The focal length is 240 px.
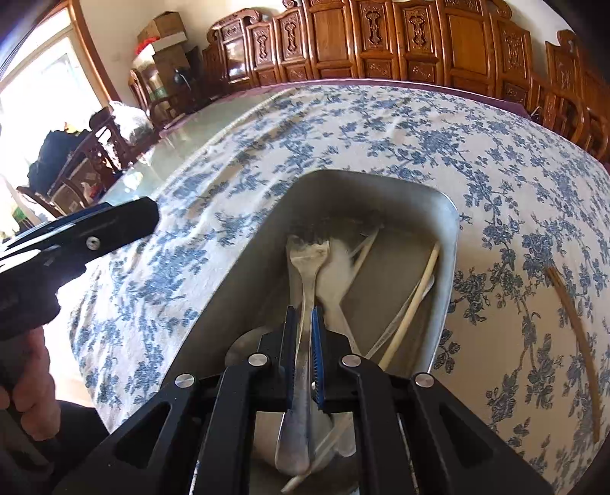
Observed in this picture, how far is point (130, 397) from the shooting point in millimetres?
149

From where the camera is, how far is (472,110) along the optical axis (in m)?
0.317

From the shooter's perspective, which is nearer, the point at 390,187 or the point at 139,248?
the point at 390,187

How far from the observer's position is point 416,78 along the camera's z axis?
31.13 inches

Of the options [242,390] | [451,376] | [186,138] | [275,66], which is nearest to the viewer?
[242,390]

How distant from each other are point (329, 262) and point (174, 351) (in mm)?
154

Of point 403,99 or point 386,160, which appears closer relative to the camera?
point 386,160

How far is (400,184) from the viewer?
6.09 inches

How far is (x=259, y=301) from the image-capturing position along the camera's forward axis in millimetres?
169

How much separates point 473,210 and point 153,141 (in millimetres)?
1854

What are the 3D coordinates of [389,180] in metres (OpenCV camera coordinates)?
(0.063, -0.056, 0.158)

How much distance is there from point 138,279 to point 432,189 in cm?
31.5

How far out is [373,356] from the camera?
0.136 metres

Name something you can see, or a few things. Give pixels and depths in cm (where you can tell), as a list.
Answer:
- metal fork (308, 259): 17.6 cm
- pale chopstick (416, 301): 14.2 cm
- metal tray (448, 244)

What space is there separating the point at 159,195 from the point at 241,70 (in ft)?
4.783

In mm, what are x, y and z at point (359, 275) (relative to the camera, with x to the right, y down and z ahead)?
(42, 14, 175)

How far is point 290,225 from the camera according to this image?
0.594 ft

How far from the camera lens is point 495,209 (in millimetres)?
180
